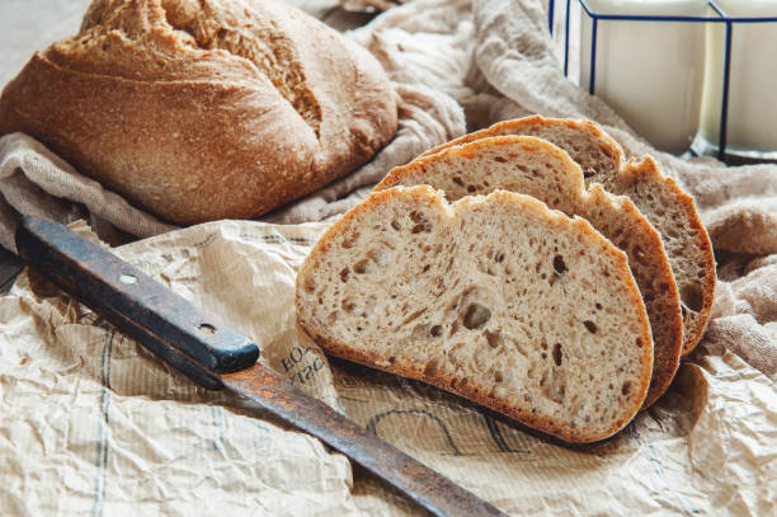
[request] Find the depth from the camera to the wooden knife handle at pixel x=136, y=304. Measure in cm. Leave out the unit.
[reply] 48.2
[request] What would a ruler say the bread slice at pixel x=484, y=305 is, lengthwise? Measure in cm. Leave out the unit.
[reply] 13.2
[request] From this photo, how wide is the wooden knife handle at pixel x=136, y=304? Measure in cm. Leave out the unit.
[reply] 2.2
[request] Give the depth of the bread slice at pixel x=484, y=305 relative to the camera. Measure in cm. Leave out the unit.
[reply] 47.9
